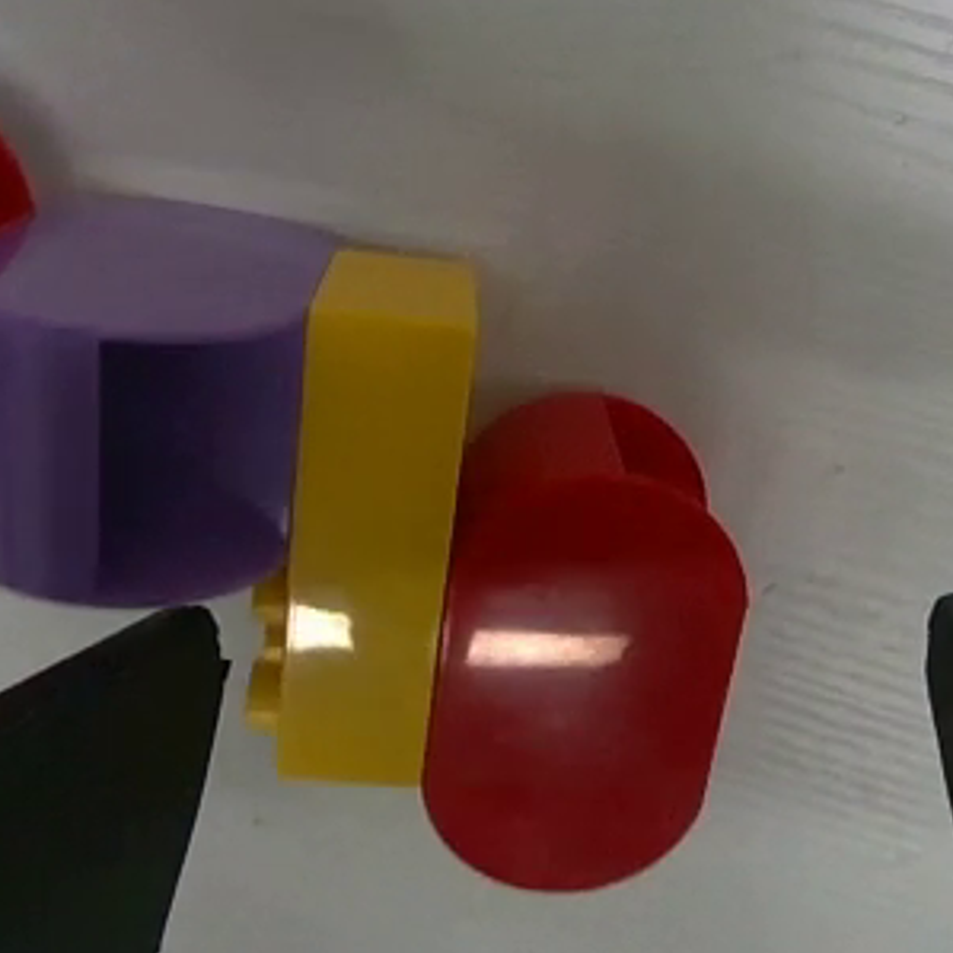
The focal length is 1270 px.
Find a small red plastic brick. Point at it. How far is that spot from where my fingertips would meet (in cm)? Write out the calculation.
Where the fingertips would meet: pixel (570, 628), depth ≈ 14.9 cm
Small red plastic brick: pixel (597, 597), depth ≈ 14.9 cm
Ahead = object depth − fingertip depth = 14.9 − 14.9 = 0.0 cm
Right of the fingertips ≈ 0.3 cm
Down from the fingertips ≈ -0.3 cm
Total distance = √(ahead² + right² + down²) = √(0.0² + 0.3² + (-0.3)²) = 0.4 cm
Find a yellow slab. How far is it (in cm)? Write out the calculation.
Position in the image: (349, 616)
Opposite edges: (293, 510), (451, 530)
Apparent size = √((451 − 293)² + (530 − 510)²) = 159 px
Real size ≈ 1.8 cm
Depth = focal length × real size ÷ apparent size = 1270 × 1.8 ÷ 159 = 14.4 cm
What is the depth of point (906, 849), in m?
0.20
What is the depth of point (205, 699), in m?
0.15
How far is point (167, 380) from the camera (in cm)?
12.5
